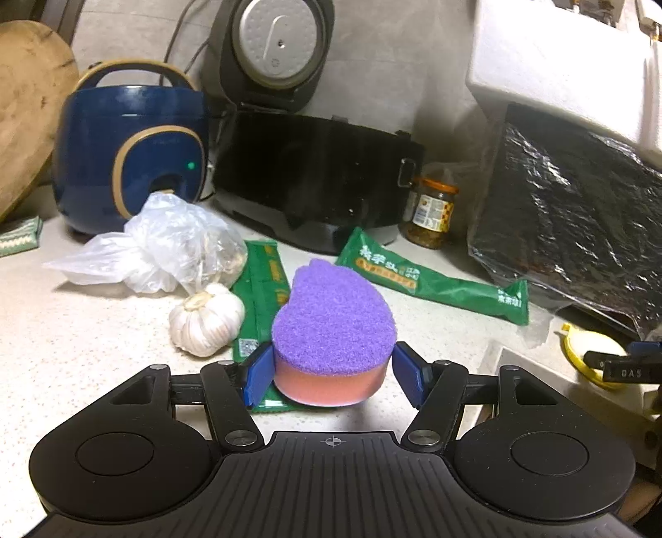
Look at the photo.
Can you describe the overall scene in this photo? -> A black two-fingered gripper reaches over a light, speckled kitchen counter, with a purple and pink sponge between its fingertips. Around it are a garlic bulb, green packets and a clear plastic bag. Kitchen appliances and a small jar stand along the tiled wall behind.
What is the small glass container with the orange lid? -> A jar
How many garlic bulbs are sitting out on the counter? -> There is one garlic bulb on the counter.
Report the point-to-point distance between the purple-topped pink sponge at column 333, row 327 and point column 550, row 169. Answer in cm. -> ~37.4 cm
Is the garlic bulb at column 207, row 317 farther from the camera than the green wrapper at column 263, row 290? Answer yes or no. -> no
